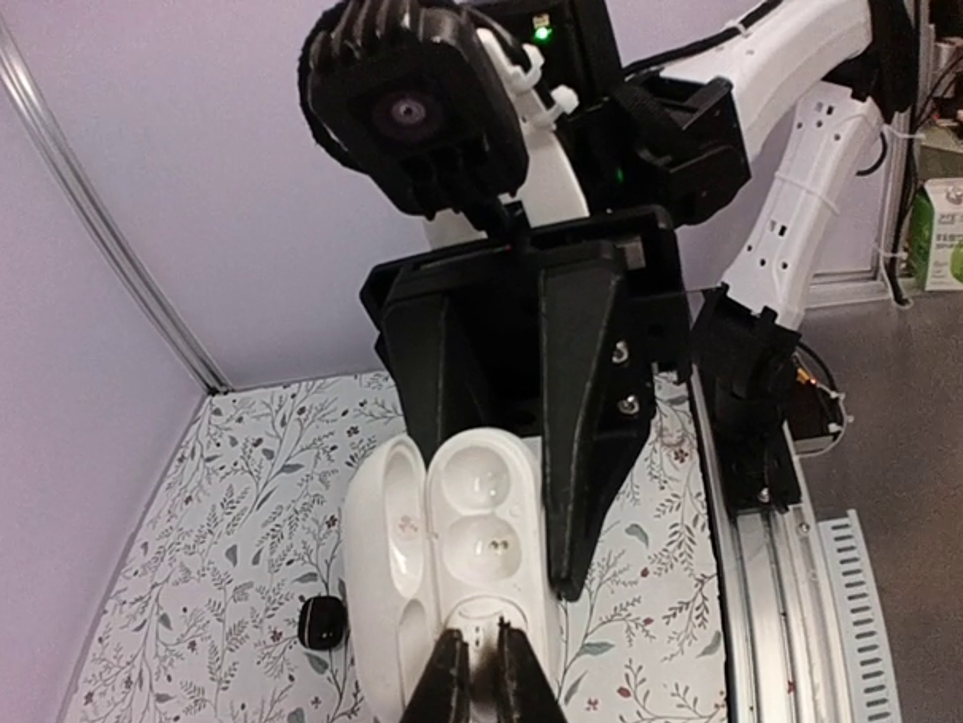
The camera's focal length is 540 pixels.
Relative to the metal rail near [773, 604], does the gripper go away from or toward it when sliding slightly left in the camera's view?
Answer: Away from
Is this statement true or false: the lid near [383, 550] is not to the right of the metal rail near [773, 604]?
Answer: True
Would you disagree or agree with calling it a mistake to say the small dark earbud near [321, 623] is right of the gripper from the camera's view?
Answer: Agree
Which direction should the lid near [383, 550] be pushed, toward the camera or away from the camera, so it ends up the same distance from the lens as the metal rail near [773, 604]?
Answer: Away from the camera
